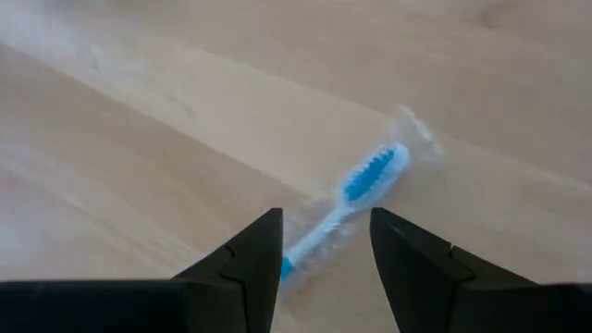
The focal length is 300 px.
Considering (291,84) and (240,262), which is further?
(291,84)

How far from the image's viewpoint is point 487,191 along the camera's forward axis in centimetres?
11.2

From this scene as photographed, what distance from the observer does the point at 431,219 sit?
0.381 ft

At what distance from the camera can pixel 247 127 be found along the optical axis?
0.149m

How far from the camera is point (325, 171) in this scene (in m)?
0.133

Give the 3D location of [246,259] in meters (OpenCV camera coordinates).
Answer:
(-0.011, 0.020, 0.067)

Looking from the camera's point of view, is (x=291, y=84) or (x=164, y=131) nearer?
(x=291, y=84)

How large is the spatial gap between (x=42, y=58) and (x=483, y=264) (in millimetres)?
288

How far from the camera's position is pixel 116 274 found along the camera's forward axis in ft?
0.528

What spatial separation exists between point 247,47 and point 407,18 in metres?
0.080

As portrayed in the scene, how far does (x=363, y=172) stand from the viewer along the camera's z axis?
0.411 feet

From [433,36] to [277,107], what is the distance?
76 mm

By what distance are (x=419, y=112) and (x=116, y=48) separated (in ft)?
0.618

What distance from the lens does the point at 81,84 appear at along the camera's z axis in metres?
0.195

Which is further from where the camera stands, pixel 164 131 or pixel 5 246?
pixel 5 246

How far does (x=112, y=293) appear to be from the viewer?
0.113 feet

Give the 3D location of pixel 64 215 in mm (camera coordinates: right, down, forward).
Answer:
(-143, 29, 181)

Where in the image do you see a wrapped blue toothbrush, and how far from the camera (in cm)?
(356, 200), 12.6 cm
